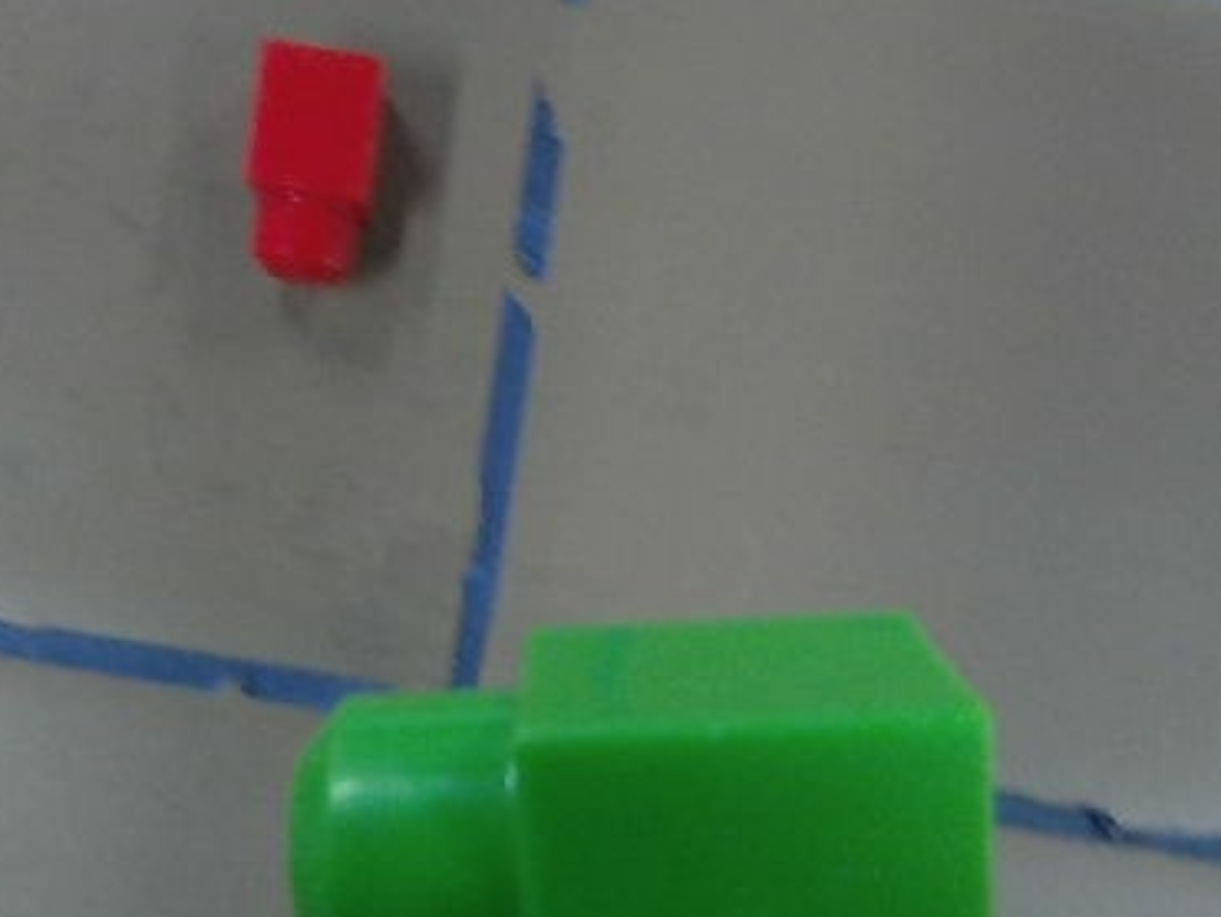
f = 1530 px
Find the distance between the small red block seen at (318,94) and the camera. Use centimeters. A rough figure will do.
~39 centimeters
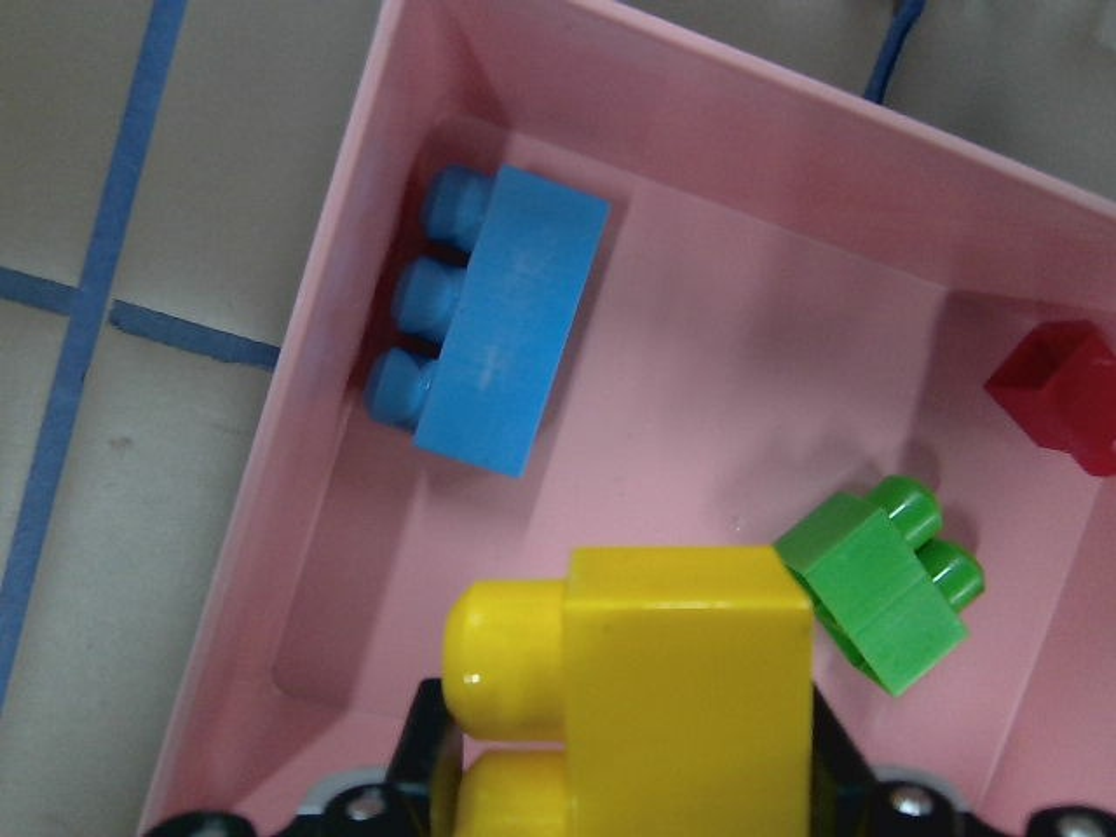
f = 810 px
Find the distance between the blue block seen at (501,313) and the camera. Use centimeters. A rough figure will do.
~26 centimeters
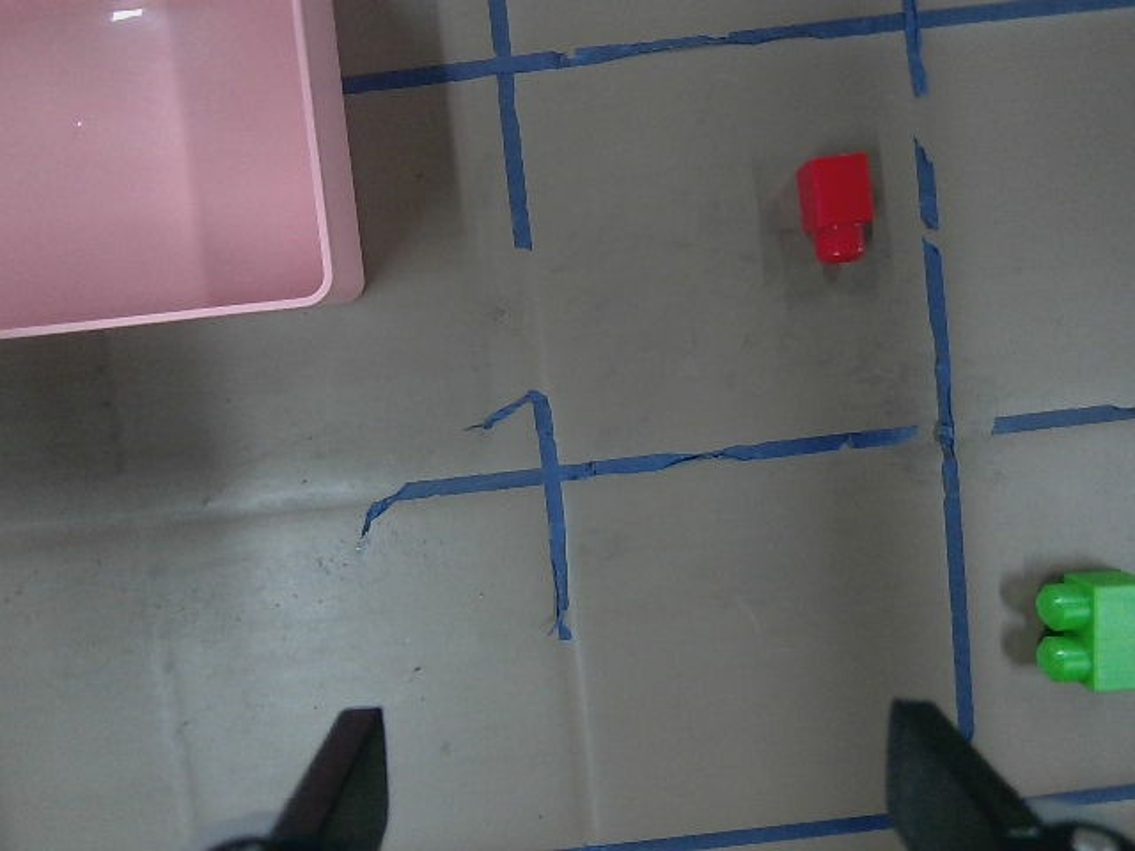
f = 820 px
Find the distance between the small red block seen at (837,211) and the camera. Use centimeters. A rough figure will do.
~45 centimeters
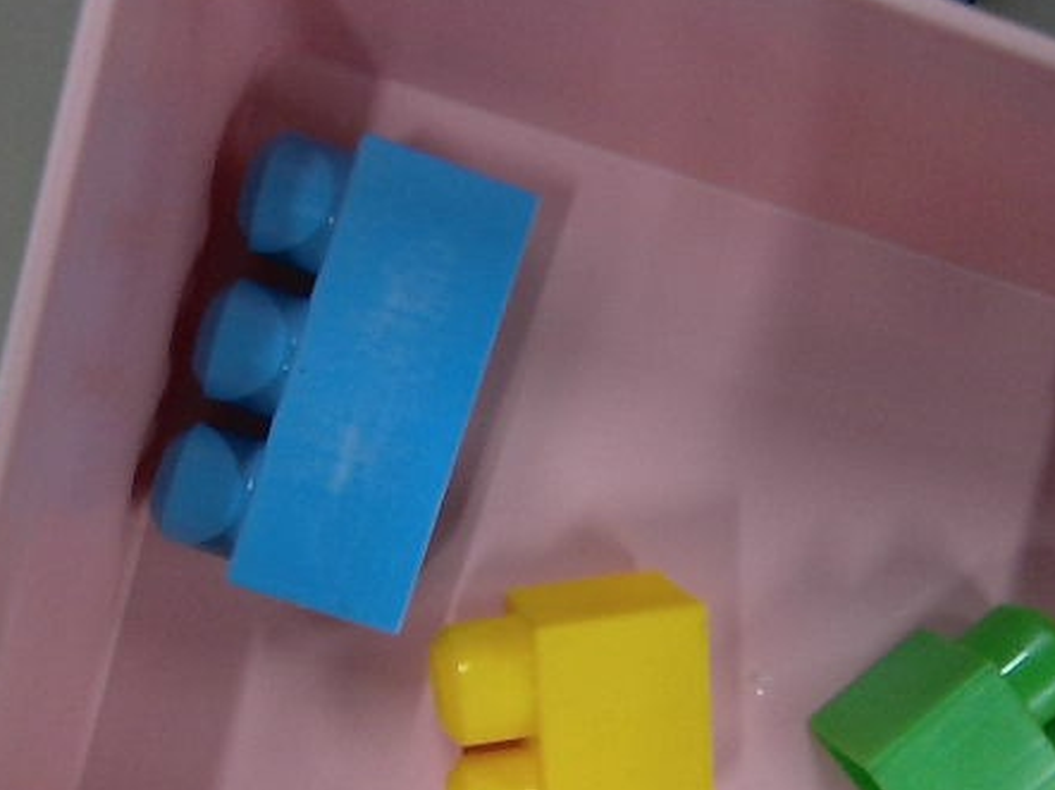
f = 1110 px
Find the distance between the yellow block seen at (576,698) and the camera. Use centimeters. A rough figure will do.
~24 centimeters
